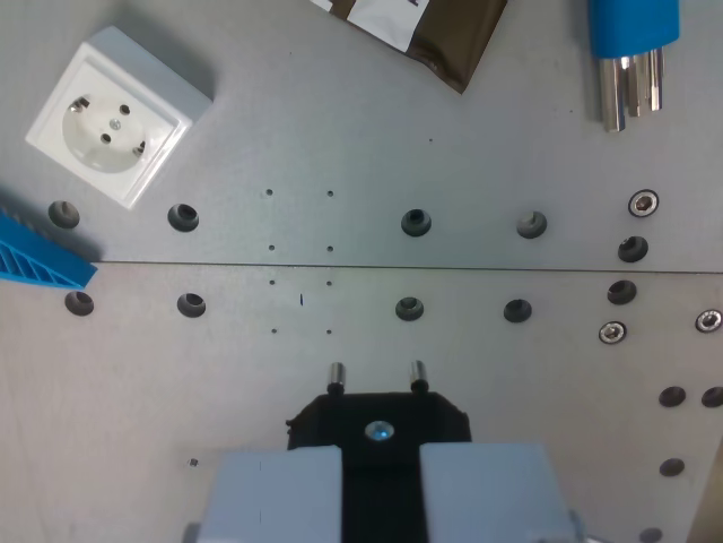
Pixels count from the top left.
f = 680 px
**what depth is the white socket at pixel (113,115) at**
Estimated at 34.6 centimetres.

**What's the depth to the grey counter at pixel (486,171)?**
The camera is 40.0 centimetres from the grey counter at pixel (486,171).

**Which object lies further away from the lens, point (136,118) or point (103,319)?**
Point (103,319), it's more distant.

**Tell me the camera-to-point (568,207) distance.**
Looks like 41.3 centimetres.

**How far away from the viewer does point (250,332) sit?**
44.6 centimetres.

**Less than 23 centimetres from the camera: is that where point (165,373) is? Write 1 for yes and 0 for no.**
0

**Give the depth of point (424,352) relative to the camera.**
Roughly 45.7 centimetres.

